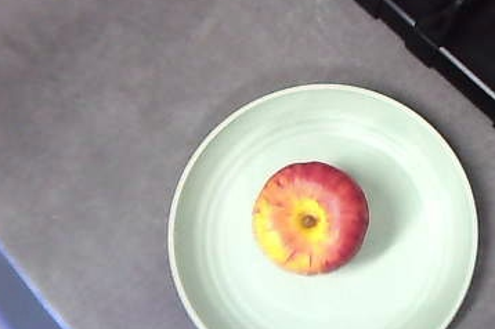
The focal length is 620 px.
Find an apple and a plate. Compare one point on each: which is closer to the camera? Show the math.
Apple: pixel (310, 209), depth ~ 35.9 cm
Plate: pixel (340, 328), depth ~ 40.8 cm
Comparison: 35.9 < 40.8
Closer: apple
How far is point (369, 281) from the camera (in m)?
0.412
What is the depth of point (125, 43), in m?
0.458
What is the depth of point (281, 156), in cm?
43.0
